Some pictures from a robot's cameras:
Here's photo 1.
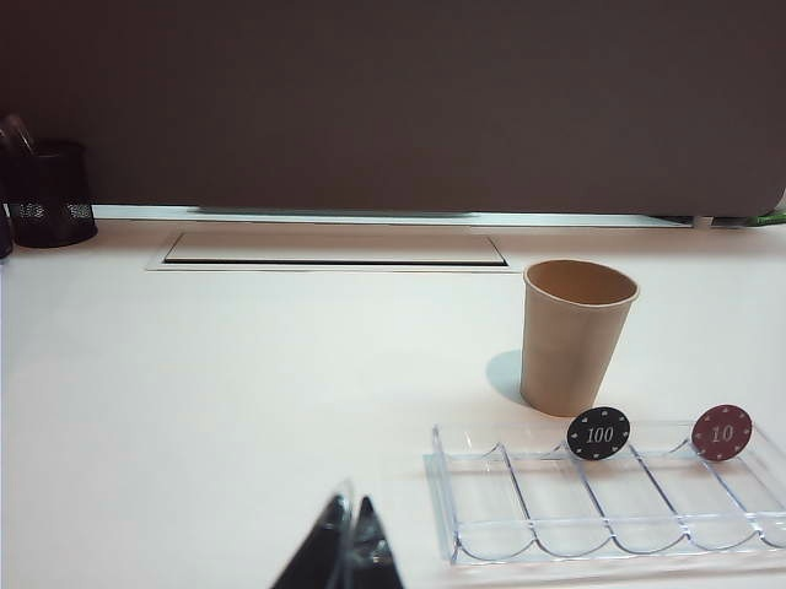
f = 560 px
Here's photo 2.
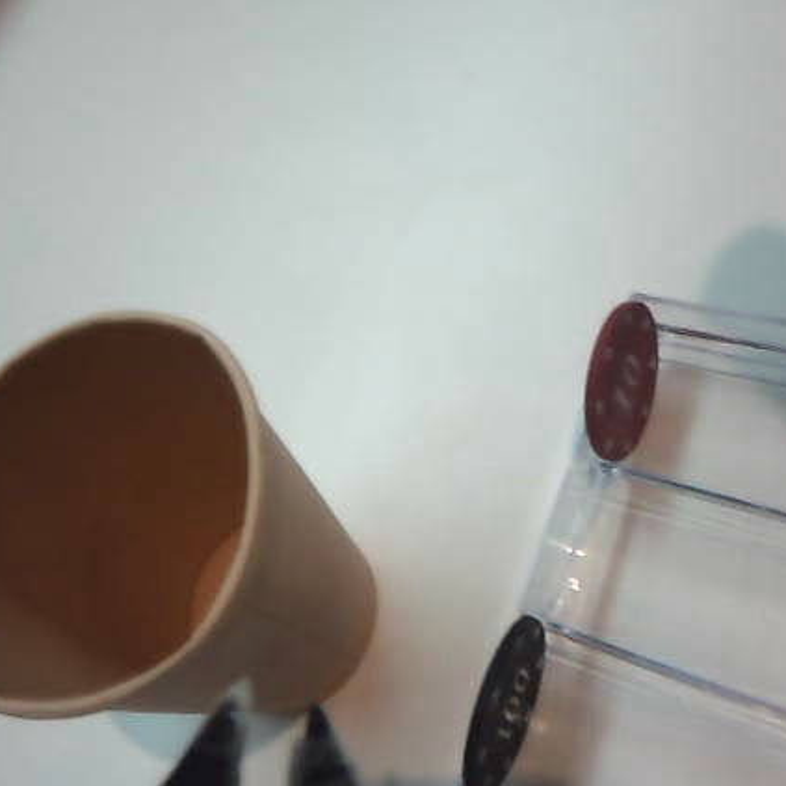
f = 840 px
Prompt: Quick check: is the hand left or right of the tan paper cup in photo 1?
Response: Left

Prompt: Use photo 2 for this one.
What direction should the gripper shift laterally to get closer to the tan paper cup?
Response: Left

